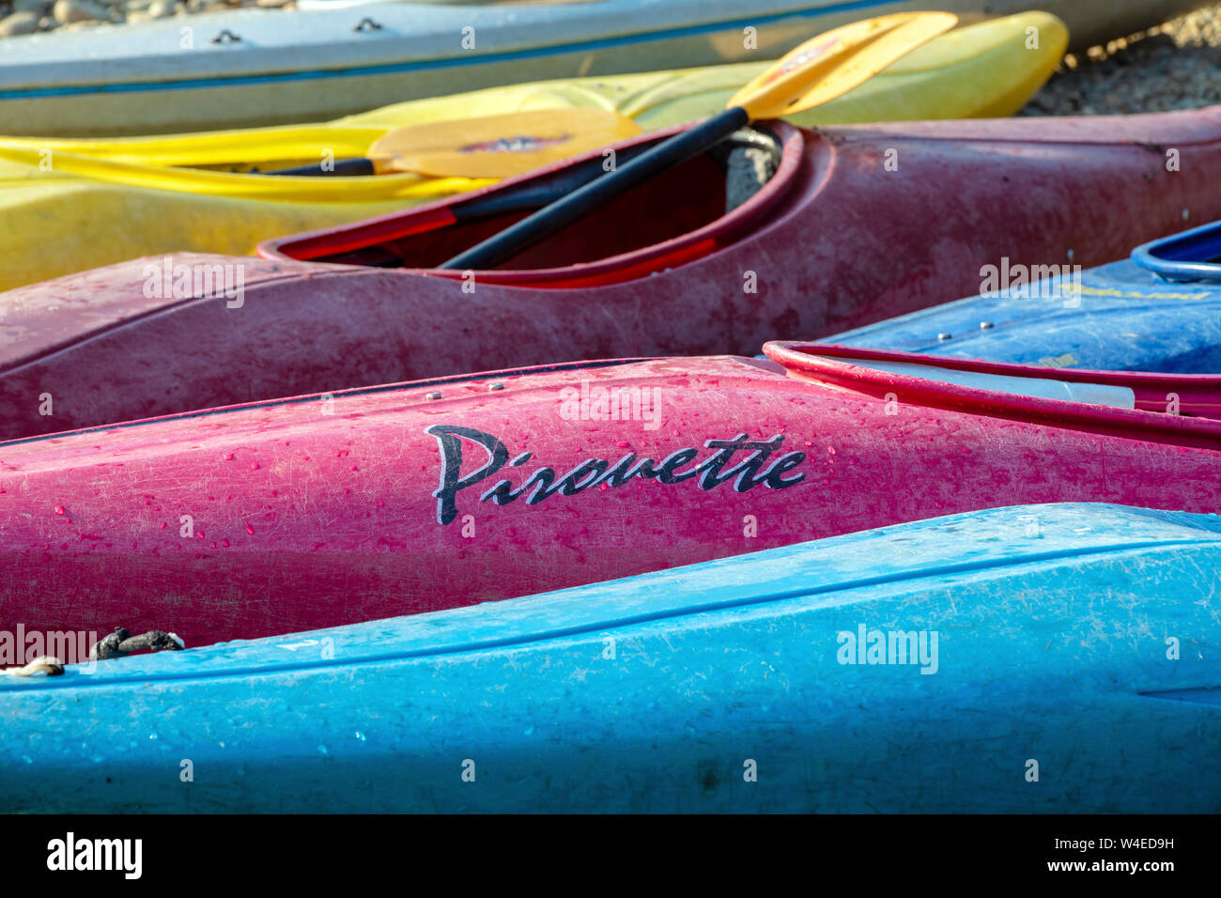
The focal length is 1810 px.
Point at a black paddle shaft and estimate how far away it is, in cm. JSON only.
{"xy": [598, 192], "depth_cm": 270.1}
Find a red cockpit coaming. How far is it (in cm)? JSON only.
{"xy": [586, 239], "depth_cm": 289.3}
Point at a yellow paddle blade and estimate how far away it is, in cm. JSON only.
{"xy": [499, 143], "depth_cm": 307.6}
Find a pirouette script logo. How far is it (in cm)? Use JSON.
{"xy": [603, 468], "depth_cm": 201.2}
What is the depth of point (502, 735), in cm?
176.2
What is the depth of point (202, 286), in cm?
240.6
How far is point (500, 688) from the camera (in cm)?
177.9
